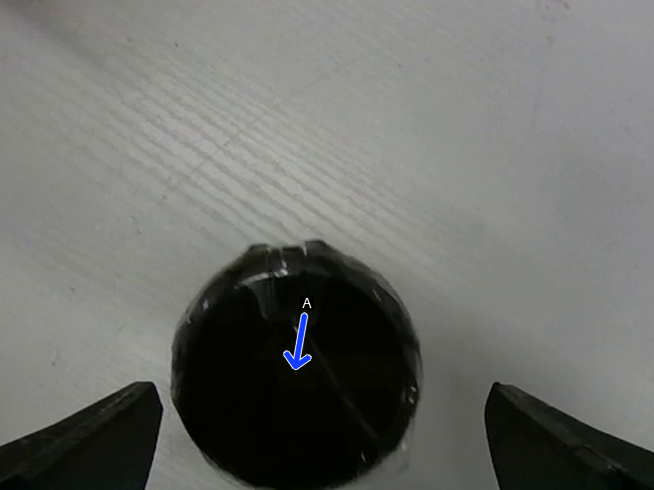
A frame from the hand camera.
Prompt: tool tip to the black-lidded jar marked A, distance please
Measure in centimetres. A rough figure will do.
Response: 6

